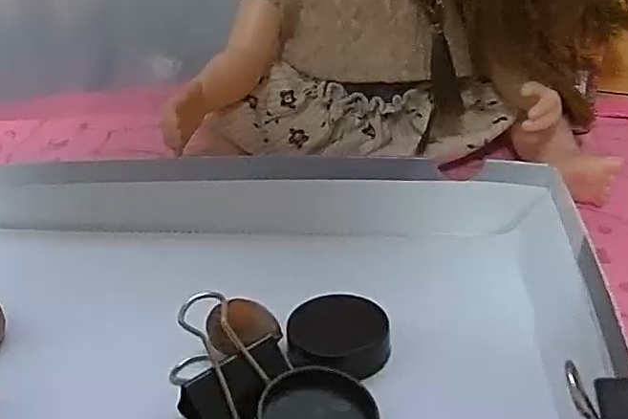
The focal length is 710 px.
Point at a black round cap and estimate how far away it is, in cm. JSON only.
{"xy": [332, 331], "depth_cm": 22.1}
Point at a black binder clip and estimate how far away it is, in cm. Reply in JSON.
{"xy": [623, 413], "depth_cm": 14.9}
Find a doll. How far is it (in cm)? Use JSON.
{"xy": [427, 3], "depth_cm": 28.5}
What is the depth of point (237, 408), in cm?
20.2
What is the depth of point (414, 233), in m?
0.27
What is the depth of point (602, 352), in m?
0.18
